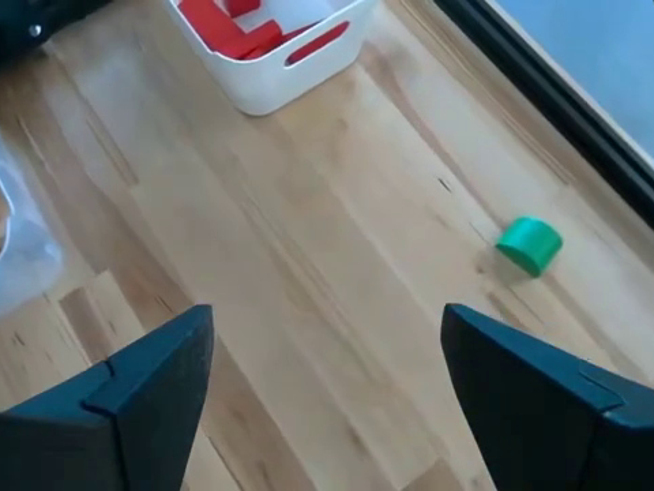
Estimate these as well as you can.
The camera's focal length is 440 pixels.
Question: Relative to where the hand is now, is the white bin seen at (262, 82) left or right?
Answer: It's left for the white bin seen at (262, 82).

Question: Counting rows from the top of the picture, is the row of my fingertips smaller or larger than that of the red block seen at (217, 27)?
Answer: The row number is larger for the fingertips.

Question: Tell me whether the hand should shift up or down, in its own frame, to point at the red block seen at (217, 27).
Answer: The gripper should go up.

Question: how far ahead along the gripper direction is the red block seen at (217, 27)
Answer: Estimated 30.7 cm.

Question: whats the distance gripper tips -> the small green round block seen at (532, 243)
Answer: 27.0 cm in a straight line.

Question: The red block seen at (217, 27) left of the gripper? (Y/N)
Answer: Y

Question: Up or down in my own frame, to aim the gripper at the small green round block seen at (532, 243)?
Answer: You'd move down.

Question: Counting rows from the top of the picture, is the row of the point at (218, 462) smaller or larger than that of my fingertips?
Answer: The row number is larger for the point at (218, 462).

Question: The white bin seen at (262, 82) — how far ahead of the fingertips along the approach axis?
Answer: It's 25.1 cm.

